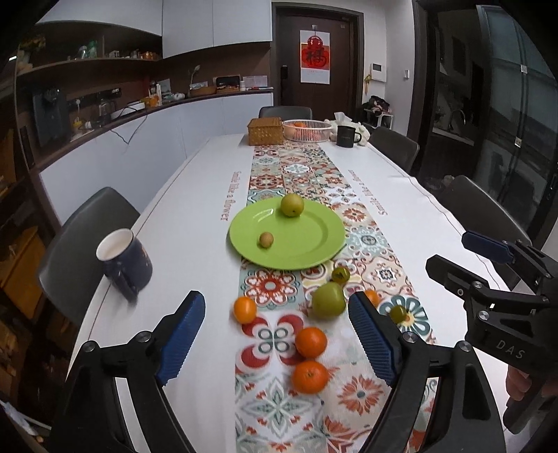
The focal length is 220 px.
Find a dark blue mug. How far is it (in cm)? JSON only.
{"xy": [126, 263], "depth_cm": 27.4}
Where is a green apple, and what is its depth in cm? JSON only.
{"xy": [328, 299], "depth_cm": 25.7}
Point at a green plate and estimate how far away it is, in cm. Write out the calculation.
Position in the image: (305, 241)
Edge pixels: (229, 233), (344, 233)
Size in pixels = 344 - 229 = 115 px
Physical size ~ 21.6 cm
Distance = focal length * physical size / size in pixels = 220 * 21.6 / 115 = 41.3 cm
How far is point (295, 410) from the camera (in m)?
0.184
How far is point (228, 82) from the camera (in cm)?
166.6
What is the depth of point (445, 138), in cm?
152.0
